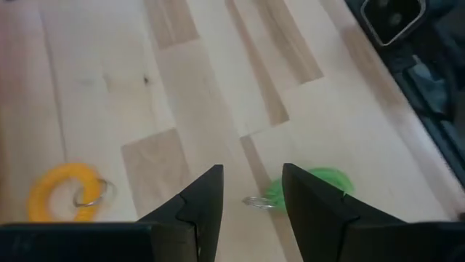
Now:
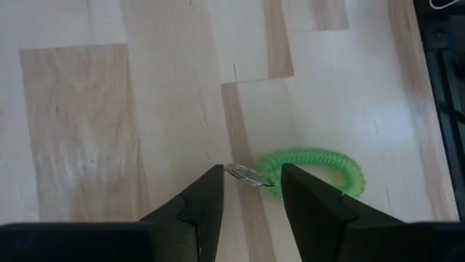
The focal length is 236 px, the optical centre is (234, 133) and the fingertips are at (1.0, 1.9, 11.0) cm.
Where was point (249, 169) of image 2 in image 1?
[261, 198]
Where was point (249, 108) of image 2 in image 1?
[263, 150]
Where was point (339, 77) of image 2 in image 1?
[325, 112]
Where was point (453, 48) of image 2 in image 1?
[413, 66]
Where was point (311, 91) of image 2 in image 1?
[305, 127]
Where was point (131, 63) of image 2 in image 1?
[181, 139]
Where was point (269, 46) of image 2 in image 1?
[267, 104]
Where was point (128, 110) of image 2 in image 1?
[186, 170]
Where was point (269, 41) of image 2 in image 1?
[266, 101]
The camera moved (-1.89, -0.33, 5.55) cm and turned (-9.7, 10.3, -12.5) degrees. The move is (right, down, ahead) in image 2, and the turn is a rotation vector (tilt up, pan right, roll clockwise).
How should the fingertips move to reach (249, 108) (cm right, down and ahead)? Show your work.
Same point in image 1: (263, 150)
Lens distortion: small
With the camera's turn undone = (263, 150) rotated by (9.7, -10.3, 12.5) degrees = (221, 111)
Parallax in x = 221 − 249 = -28 px
Pixels from centre = 221 − 234 = -13 px
Depth = (focal length × move right − pixels from centre × move ahead) / parallax = (236 × (-1.89) − (-13) × 5.55) / (-28) = (-446.04 − (-72.15)) / (-28) = -373.89 / (-28) = 13.4 cm
Right of the camera = (x − centre x) × depth / focal length = (249 − 234) × 13.4 / 236 = 0.9 cm
Down from the camera = (y − centre y) × depth / focal length = (108 − 133) × 13.4 / 236 = -1.4 cm
Offset = (right, down, depth) − fingertips = (0.9, -1.4, 13.4) − (1.0, 1.9, 11.0) = (-0.1, -3.3, 2.4) cm
Would closing now pinch that exact spot? no
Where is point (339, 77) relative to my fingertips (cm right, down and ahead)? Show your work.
Same point in image 1: (325, 112)
Lens distortion: small
With the camera's turn undone = (325, 112) rotated by (9.7, -10.3, 12.5) degrees = (287, 89)
Parallax in x = 287 − 339 = -52 px
Pixels from centre = 287 − 234 = 53 px
Depth = (focal length × move right − pixels from centre × move ahead) / parallax = (236 × (-1.89) − 53 × 5.55) / (-52) = (-446.04 − 294.15) / (-52) = -740.19 / (-52) = 14.2 cm
Right of the camera = (x − centre x) × depth / focal length = (339 − 234) × 14.2 / 236 = 6.3 cm
Down from the camera = (y − centre y) × depth / focal length = (77 − 133) × 14.2 / 236 = -3.4 cm
Offset = (right, down, depth) − fingertips = (6.3, -3.4, 14.2) − (1.0, 1.9, 11.0) = (5.3, -5.3, 3.2) cm
Would closing now pinch that exact spot? no
